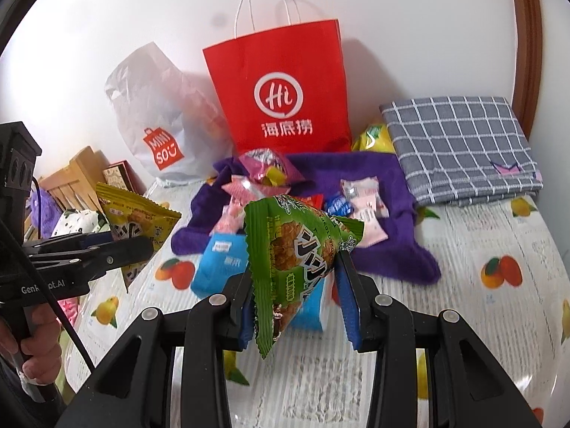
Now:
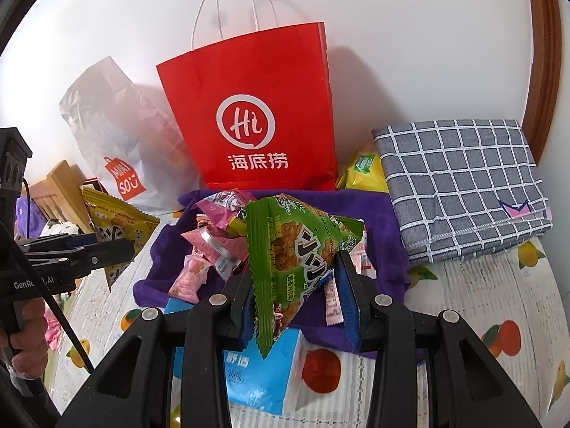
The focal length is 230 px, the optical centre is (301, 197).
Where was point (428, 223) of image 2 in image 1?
[428, 173]
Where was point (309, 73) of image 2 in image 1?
[329, 57]
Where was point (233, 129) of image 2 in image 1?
[268, 101]
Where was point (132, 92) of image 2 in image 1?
[175, 72]
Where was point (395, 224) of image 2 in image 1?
[401, 175]
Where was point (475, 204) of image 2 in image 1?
[468, 162]
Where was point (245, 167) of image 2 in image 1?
[276, 133]
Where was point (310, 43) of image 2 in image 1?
[329, 35]
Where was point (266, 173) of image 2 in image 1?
[293, 138]
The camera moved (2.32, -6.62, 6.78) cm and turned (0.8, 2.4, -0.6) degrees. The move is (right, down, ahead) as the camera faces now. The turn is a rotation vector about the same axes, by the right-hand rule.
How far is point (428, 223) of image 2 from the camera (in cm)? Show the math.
Same point in image 1: (428, 173)
Lens distortion: too large to triangulate
Depth by eye ≈ 26.7 cm
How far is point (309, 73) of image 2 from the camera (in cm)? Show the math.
Same point in image 1: (329, 57)
Lens distortion: too large to triangulate
Depth by eye ≈ 23.8 cm
